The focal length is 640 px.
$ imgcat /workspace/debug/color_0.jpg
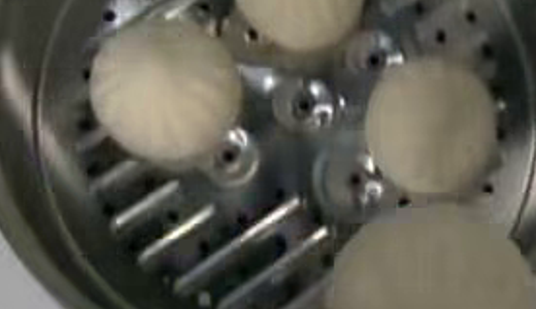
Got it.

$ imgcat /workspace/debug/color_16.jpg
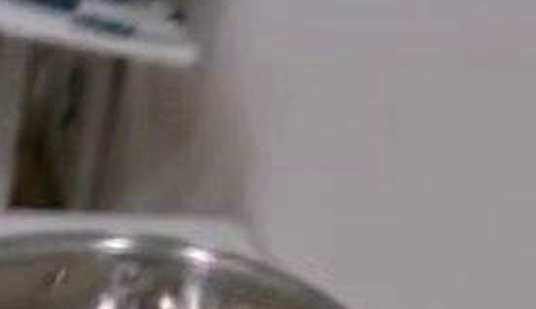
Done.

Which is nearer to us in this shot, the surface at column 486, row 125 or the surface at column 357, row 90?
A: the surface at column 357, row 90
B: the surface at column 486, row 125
B
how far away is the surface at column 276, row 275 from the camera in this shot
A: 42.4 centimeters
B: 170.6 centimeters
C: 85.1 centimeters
A
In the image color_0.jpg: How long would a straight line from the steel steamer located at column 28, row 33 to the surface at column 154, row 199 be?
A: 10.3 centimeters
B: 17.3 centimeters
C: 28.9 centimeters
A
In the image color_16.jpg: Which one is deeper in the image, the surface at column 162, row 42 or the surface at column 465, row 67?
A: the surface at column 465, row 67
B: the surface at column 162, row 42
B
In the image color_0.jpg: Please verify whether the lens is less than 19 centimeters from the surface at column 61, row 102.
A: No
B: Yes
A
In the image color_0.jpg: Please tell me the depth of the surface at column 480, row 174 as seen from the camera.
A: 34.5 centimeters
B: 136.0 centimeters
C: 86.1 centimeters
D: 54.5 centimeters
A
